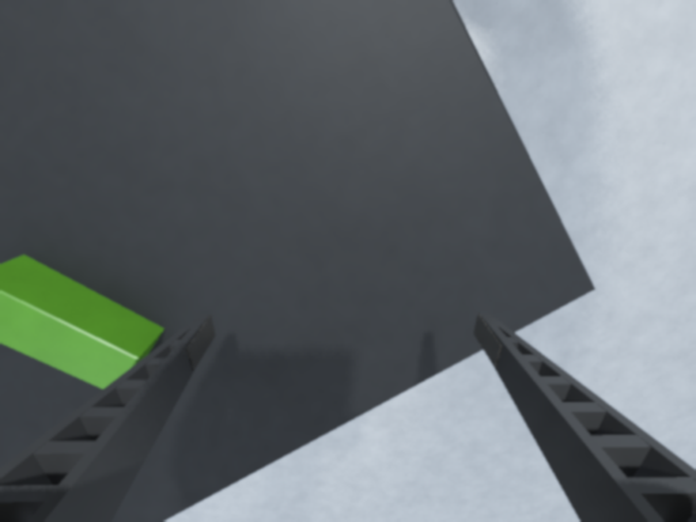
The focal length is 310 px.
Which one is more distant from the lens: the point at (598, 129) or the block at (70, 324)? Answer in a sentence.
In terms of distance to the camera, between the point at (598, 129) and the block at (70, 324) the larger belongs to the point at (598, 129).
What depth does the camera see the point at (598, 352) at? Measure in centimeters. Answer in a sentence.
The range from the camera to the point at (598, 352) is 97.8 centimeters.
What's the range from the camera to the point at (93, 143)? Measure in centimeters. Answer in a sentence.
From where the picture was taken, the point at (93, 143) is about 15.1 centimeters away.
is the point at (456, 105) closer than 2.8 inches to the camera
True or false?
False
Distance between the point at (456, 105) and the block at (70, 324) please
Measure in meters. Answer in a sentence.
distance from the point at (456, 105) to the block at (70, 324) is roughly 0.224 meters
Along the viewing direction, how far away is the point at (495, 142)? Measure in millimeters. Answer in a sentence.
In this image, the depth of the point at (495, 142) is roughly 152 millimeters.
